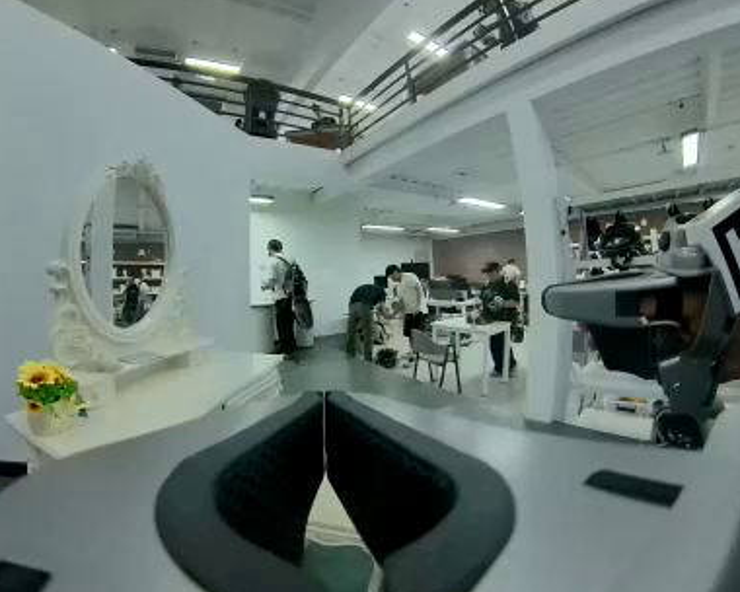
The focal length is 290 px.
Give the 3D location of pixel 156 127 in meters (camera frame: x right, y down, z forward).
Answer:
(-1.125, -0.884, 1.152)

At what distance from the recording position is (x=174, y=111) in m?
1.22

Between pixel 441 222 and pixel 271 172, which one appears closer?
pixel 271 172

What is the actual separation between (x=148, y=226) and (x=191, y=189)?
0.44 meters

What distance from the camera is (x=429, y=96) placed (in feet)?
8.07

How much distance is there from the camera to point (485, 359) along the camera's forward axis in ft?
11.03

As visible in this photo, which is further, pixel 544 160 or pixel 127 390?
pixel 544 160

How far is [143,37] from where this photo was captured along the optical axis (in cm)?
332.3

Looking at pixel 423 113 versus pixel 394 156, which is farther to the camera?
pixel 394 156

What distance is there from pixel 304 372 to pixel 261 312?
1.18 metres

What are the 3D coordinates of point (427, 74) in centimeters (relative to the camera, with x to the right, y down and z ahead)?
(73.2, -245.7, 278.1)

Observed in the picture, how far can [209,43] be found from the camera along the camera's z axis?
13.449 feet

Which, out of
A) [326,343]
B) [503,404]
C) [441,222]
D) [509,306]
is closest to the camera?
[503,404]

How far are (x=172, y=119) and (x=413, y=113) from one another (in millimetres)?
2292

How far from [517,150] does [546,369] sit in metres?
1.60

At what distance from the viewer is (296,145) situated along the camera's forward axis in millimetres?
3296

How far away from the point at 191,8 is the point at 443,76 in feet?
15.60

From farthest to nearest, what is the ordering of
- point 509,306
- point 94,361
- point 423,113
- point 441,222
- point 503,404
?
point 441,222 → point 509,306 → point 503,404 → point 423,113 → point 94,361

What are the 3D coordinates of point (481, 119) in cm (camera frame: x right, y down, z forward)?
(98.9, -144.3, 217.6)

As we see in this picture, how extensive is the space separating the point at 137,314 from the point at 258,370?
536 mm

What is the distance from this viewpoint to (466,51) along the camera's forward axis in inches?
96.35

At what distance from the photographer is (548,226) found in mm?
1911

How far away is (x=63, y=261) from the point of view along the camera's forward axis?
57.9 centimetres
